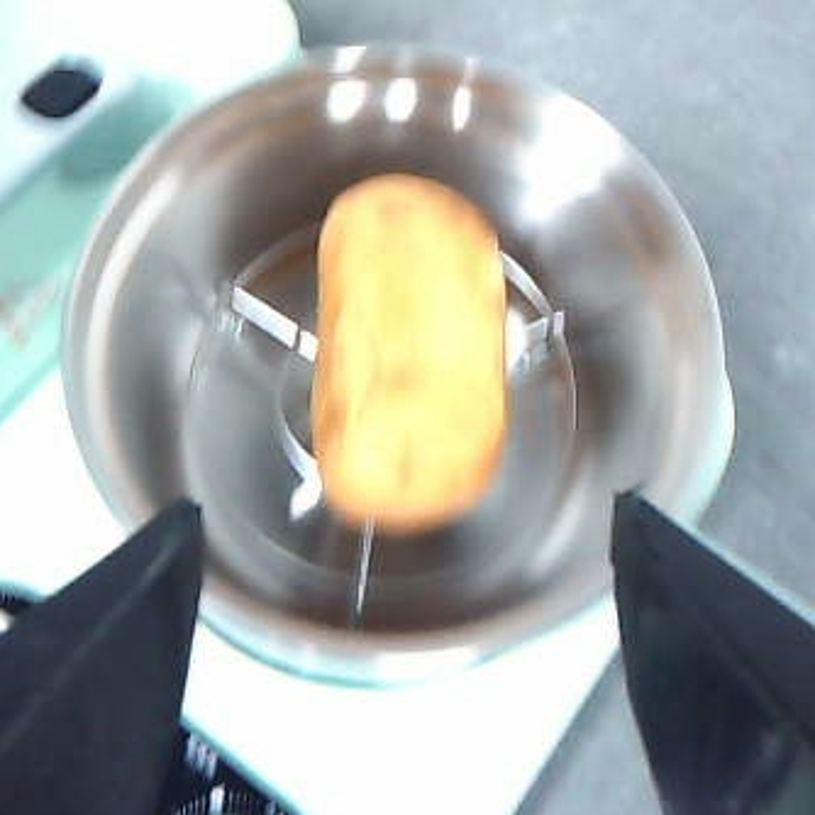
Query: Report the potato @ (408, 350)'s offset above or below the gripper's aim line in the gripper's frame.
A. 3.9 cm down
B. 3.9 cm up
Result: A
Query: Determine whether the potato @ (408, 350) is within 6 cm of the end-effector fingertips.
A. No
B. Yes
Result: A
